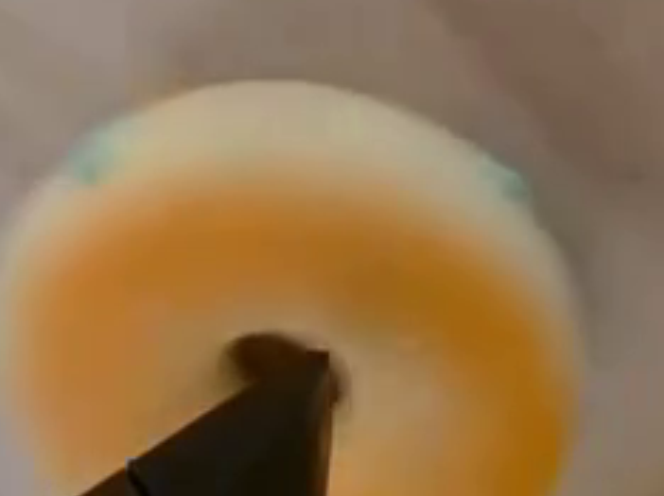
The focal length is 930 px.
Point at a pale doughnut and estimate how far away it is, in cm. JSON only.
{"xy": [268, 208], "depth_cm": 11.3}
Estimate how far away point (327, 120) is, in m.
0.12
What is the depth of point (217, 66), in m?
0.14
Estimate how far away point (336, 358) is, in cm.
12.4
